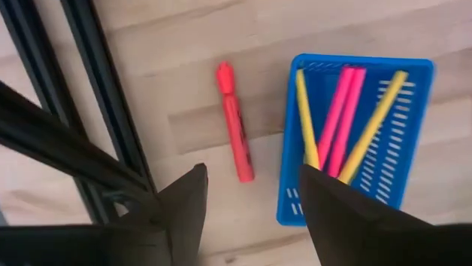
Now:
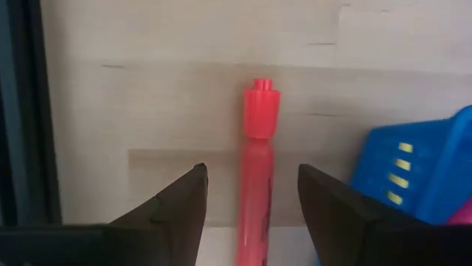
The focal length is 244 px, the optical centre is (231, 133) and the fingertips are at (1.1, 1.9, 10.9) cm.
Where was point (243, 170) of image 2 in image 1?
[225, 111]
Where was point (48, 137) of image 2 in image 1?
[131, 119]
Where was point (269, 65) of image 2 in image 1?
[226, 54]
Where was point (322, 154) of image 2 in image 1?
[269, 93]
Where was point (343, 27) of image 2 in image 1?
[260, 22]
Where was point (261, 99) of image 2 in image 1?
[223, 73]
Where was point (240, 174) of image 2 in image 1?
[225, 113]
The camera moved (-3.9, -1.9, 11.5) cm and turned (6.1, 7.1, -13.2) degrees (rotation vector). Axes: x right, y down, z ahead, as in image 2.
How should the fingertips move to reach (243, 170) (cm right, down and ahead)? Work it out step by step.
Same point in image 1: (225, 111)
Lens distortion: small
With the camera's turn undone = (225, 111) rotated by (-6.1, -7.1, 13.2) degrees = (197, 132)
Disparity in x = 197 − 243 = -46 px
Pixels from centre = 197 − 231 = -34 px
Depth = (focal length × move right − pixels from centre × move ahead) ÷ disparity = (244 × (-3.9) − (-34) × 11.5) ÷ (-46) = (-951.6 − (-391)) ÷ (-46) = -560.6 ÷ (-46) = 12.2 cm
Right of the camera = (x − centre x) × depth ÷ focal length = (243 − 231) × 12.2 ÷ 244 = 0.6 cm
Down from the camera = (y − centre y) × depth ÷ focal length = (170 − 133) × 12.2 ÷ 244 = 1.8 cm
From the fingertips = (right, down, depth) − fingertips = (0.6, 1.8, 12.2) − (1.1, 1.9, 10.9) = (-0.5, -0.1, 1.3) cm
Between the fingers? maybe
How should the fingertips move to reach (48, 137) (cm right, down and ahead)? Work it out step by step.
Same point in image 1: (131, 119)
Lens distortion: small
With the camera's turn undone = (131, 119) rotated by (-6.1, -7.1, 13.2) degrees = (98, 117)
Disparity in x = 98 − 48 = 50 px
Pixels from centre = 98 − 231 = -133 px
Depth = (focal length × move right − pixels from centre × move ahead) ÷ disparity = (244 × (-3.9) − (-133) × 11.5) ÷ 50 = (-951.6 − (-1529.5)) ÷ 50 = 577.9 ÷ 50 = 11.6 cm
Right of the camera = (x − centre x) × depth ÷ focal length = (48 − 231) × 11.6 ÷ 244 = -8.7 cm
Down from the camera = (y − centre y) × depth ÷ focal length = (137 − 133) × 11.6 ÷ 244 = 0.2 cm
From the fingertips = (right, down, depth) − fingertips = (-8.7, 0.2, 11.6) − (1.1, 1.9, 10.9) = (-9.8, -1.7, 0.7) cm
Between the fingers? no
